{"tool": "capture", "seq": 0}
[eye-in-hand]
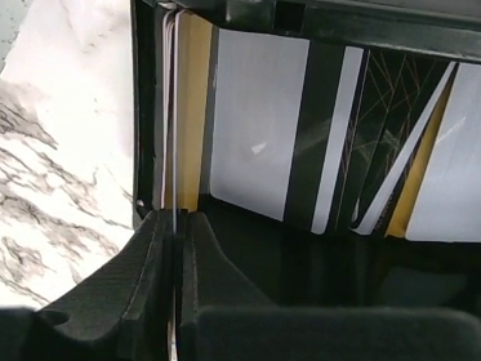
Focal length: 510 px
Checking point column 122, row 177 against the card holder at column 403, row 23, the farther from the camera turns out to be point column 122, row 177.
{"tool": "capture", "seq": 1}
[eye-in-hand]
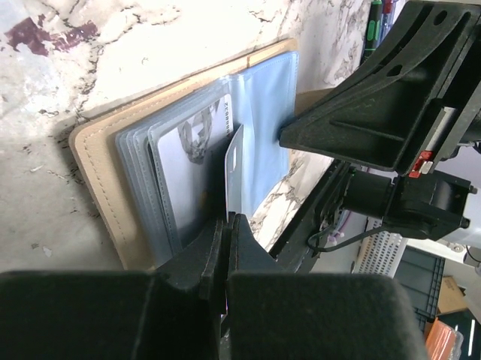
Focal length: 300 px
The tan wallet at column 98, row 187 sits 10.4cm from the camera.
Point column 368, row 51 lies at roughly 35.1cm from the camera.
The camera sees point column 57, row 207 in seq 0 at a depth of 26.8cm.
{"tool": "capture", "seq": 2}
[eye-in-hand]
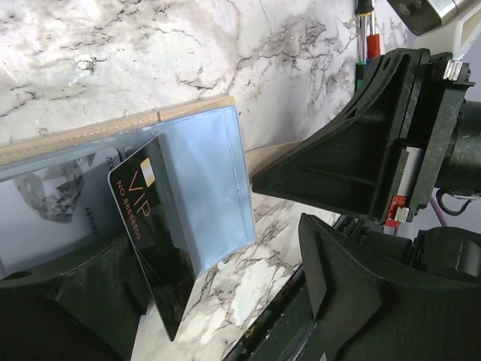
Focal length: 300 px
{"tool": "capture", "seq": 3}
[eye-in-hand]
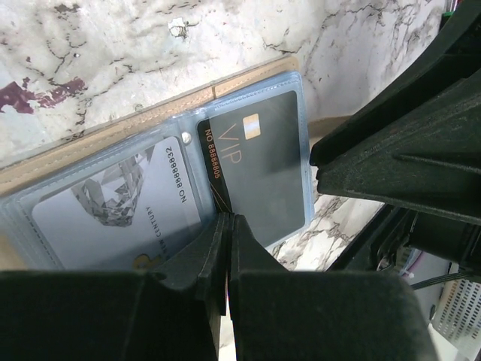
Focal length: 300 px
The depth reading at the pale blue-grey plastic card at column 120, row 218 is 11.1cm.
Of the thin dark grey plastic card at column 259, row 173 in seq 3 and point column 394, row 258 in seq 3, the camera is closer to the thin dark grey plastic card at column 259, row 173 in seq 3.
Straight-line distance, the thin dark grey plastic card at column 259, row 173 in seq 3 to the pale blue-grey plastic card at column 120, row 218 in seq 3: 7.1cm.
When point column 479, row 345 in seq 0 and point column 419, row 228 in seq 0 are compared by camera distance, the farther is point column 419, row 228 in seq 0.
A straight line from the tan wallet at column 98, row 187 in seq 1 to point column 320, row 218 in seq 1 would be 31.0cm long.
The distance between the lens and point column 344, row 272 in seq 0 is 19.9cm.
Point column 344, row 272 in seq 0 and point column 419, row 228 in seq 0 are 4.0cm apart.
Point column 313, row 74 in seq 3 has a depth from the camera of 17.8cm.
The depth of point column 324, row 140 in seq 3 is 15.7cm.
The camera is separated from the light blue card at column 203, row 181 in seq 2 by 17.3cm.
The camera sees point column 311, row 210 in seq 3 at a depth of 19.2cm.
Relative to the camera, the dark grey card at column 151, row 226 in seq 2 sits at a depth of 13.3cm.
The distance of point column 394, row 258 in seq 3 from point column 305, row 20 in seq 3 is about 30.6cm.
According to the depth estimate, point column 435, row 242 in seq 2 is 32.6cm from the camera.
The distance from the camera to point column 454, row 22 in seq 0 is 11.1cm.
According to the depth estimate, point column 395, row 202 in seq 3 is 13.8cm from the camera.
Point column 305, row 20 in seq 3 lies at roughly 16.1cm from the camera.
